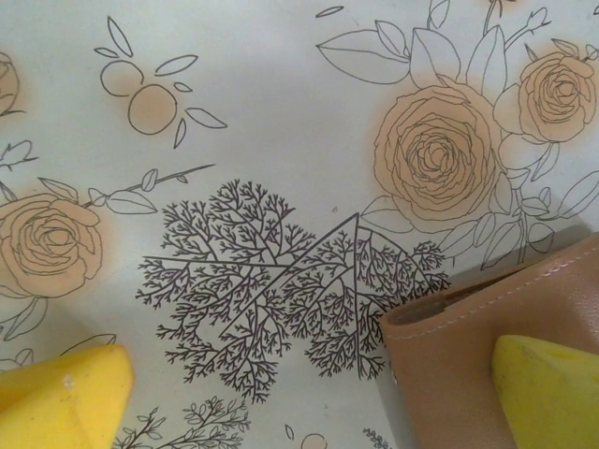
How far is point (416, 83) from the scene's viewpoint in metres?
0.100

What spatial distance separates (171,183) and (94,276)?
3.1 cm

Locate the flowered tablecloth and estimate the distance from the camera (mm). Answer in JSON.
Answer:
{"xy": [263, 140], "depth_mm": 96}

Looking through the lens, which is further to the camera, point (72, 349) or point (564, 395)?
point (72, 349)

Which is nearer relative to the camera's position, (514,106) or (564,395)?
(564,395)

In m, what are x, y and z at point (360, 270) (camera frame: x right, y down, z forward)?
(0.016, 0.013, 0.103)

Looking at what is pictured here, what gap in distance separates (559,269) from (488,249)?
0.018 meters

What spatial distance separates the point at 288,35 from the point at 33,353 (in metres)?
0.104

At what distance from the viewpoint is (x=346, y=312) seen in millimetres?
103

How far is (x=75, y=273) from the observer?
91 mm

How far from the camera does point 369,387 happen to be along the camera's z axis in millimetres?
106

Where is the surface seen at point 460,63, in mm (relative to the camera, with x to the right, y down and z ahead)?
(45, -46, 102)

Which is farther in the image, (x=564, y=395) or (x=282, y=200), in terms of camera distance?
(x=282, y=200)

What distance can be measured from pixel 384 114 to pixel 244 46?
4.1 centimetres

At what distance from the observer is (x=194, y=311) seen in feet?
0.317

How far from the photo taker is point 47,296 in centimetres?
9.1

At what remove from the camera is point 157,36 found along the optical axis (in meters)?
0.089

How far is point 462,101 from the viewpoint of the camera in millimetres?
103
